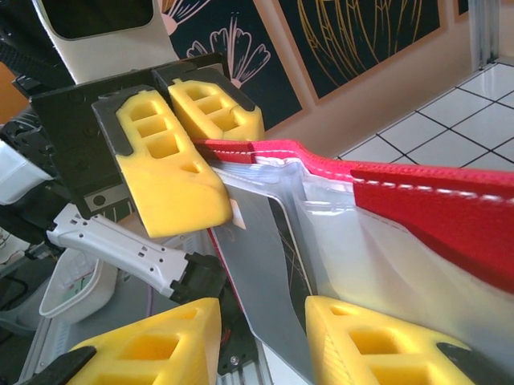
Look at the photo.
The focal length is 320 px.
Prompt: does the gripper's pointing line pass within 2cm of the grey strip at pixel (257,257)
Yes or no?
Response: yes

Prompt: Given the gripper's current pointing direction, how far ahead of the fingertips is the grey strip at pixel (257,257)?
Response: 0.6in

